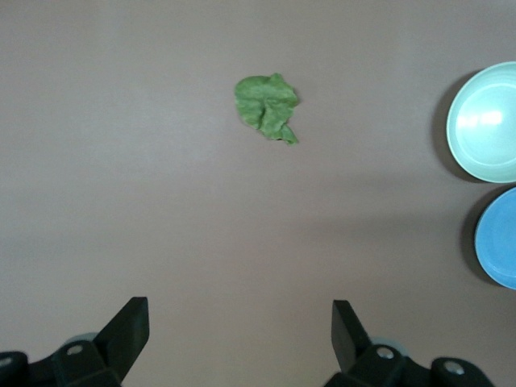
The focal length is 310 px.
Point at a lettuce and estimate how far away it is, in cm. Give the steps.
Position in the image: (266, 108)
Edges: (266, 76), (266, 137)
Size in pixels = 137 - 76 = 61 px
True size ≈ 10.5 cm
Depth = focal length × true size / size in pixels = 310 × 10.5 / 61 = 53.4 cm
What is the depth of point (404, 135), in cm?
55.5
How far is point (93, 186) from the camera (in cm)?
59.3
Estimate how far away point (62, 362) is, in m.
0.10
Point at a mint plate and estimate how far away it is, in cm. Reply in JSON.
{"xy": [488, 122], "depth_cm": 53.8}
